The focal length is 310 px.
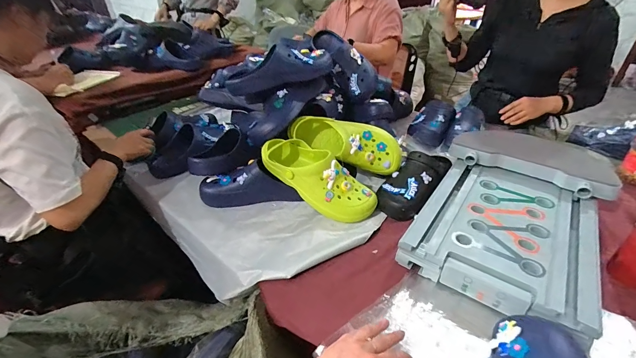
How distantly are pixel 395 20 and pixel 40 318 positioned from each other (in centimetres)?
162.5

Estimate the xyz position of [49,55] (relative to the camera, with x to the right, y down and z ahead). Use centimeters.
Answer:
(-106.1, -48.7, 122.1)

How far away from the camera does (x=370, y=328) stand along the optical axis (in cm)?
45.2

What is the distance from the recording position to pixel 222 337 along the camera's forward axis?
2.112 feet

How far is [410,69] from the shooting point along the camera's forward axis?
1832 millimetres

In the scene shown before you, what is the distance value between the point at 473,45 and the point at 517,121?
17.16 inches

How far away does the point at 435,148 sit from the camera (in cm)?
102.8

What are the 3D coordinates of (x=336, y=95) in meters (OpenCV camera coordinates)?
(0.056, -0.254, 0.933)

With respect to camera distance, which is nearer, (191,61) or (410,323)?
(410,323)

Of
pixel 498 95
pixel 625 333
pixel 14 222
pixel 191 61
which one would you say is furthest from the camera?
pixel 191 61

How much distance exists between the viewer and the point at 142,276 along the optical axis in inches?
34.48

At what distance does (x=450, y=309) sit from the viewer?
520 mm

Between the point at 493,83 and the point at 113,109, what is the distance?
1507 mm

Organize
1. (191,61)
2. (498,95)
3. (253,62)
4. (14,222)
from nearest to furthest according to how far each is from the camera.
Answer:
1. (14,222)
2. (253,62)
3. (498,95)
4. (191,61)

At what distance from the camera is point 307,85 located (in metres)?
0.863

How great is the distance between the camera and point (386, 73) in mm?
1683

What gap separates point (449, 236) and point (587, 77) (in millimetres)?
1046

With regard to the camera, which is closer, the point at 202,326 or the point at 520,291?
the point at 520,291

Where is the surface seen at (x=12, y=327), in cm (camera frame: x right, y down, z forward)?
(-55.0, 26.8, 55.6)

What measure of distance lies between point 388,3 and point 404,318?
143.7cm

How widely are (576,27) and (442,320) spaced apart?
47.40 inches

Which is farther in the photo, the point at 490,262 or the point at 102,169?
the point at 102,169

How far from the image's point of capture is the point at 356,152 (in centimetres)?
78.8
